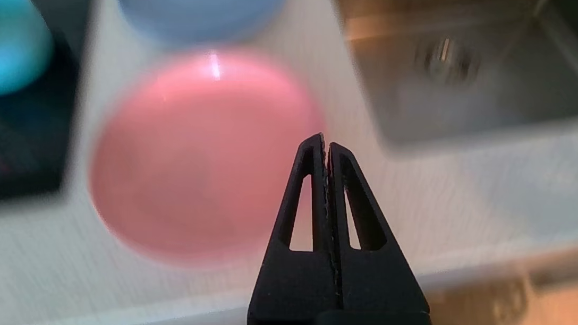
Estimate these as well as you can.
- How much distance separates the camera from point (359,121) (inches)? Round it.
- About 13 inches.
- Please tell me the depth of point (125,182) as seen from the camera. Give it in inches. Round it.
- About 11 inches.
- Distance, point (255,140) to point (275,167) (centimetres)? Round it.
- About 4 centimetres.
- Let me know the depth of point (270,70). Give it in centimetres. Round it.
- About 33 centimetres.
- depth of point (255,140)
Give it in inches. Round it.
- About 13 inches.
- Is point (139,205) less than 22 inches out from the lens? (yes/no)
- Yes.
